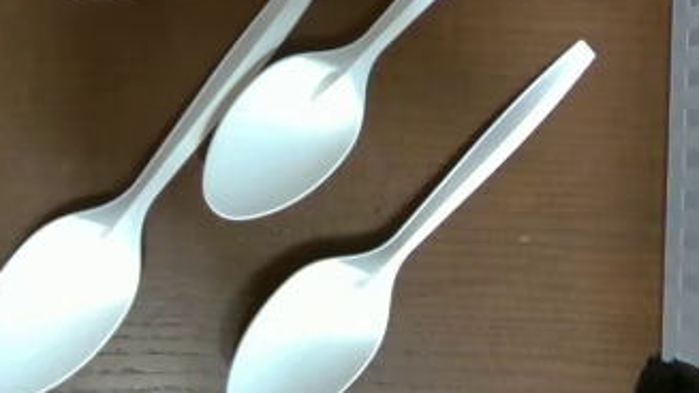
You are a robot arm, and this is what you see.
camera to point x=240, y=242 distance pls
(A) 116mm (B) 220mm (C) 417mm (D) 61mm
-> B
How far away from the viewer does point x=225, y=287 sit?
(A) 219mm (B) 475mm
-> A
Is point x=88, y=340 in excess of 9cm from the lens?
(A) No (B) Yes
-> B
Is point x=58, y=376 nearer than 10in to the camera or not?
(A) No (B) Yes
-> B
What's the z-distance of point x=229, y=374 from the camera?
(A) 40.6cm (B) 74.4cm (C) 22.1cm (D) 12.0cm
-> C
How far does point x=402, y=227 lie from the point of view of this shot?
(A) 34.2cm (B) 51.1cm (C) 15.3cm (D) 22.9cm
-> D
